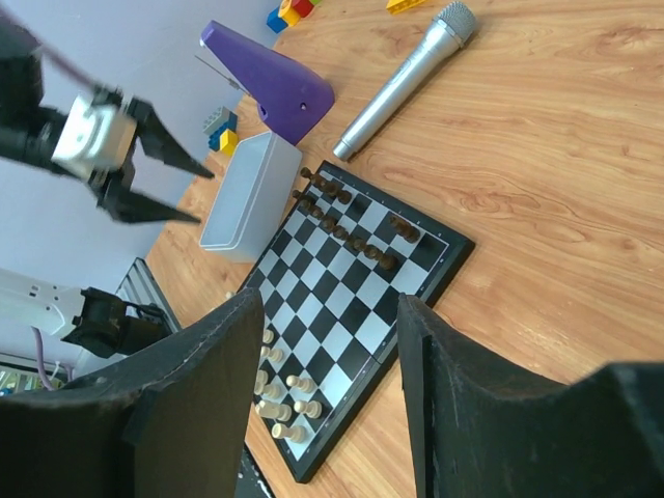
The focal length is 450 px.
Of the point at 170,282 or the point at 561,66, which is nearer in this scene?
the point at 561,66

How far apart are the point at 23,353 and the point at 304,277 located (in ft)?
2.49

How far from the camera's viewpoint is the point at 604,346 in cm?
30.5

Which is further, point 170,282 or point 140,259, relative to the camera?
point 140,259

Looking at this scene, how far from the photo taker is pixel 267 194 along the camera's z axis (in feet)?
2.11

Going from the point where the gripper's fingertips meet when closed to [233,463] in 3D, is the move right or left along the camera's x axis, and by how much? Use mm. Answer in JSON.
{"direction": "left", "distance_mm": 23}

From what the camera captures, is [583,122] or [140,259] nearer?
[583,122]

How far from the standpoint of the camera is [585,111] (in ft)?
1.27

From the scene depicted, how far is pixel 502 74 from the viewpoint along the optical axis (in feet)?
1.55

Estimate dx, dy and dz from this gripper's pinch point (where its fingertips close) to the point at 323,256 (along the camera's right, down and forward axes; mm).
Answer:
(-9, -8, 384)

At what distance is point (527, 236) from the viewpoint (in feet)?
1.24

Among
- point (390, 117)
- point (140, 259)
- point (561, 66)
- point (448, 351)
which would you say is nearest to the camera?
point (448, 351)

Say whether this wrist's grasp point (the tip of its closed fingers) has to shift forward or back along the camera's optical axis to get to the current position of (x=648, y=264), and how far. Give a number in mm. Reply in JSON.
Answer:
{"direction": "forward", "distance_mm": 156}

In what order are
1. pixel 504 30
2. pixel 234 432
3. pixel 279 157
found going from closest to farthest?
pixel 234 432
pixel 504 30
pixel 279 157

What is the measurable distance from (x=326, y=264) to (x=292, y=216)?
0.393 feet

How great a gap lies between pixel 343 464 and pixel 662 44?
1.521 ft

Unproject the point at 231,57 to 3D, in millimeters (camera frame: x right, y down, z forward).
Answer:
(-140, -268, 625)

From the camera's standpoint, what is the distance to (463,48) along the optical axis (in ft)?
1.75

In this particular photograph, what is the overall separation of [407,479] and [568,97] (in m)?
0.37

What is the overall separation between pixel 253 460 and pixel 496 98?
479 mm

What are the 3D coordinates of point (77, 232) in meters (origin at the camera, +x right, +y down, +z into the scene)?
(-0.524, -0.033, 0.928)

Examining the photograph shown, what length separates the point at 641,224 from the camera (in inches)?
12.55

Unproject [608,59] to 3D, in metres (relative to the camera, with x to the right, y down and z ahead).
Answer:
(0.251, -0.172, 0.391)

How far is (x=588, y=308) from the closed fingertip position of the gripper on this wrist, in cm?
25.9

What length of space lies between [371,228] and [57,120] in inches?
12.59

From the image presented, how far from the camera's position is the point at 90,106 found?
0.35 m

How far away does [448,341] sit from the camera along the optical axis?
0.314 ft
